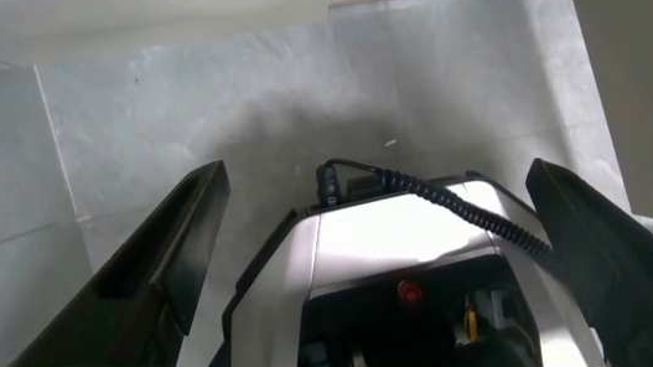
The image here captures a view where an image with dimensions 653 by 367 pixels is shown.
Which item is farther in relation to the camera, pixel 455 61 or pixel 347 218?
pixel 455 61

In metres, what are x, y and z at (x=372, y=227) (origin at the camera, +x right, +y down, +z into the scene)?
(0.054, 0.051, 0.463)

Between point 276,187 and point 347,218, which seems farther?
point 276,187

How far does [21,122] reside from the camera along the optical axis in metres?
0.578

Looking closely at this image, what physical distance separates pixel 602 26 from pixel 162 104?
673 mm

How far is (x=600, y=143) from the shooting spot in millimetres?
765

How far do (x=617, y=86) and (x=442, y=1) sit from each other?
0.306 m

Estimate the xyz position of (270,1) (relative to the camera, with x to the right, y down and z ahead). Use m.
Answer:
(-0.063, -0.209, 0.473)

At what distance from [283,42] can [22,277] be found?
1.595 ft

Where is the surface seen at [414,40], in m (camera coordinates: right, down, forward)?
(0.152, -0.245, 0.687)

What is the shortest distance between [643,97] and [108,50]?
2.402ft

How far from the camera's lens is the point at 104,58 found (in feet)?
2.076

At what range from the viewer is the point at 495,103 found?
0.722 metres

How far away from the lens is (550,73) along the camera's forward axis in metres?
0.725

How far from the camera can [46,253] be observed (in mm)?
582

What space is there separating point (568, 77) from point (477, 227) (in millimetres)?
450

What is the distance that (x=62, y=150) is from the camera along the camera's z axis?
2.121 ft

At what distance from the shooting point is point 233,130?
26.47 inches

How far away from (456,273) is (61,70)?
0.641m

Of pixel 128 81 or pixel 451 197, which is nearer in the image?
pixel 451 197

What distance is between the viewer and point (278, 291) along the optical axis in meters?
0.473
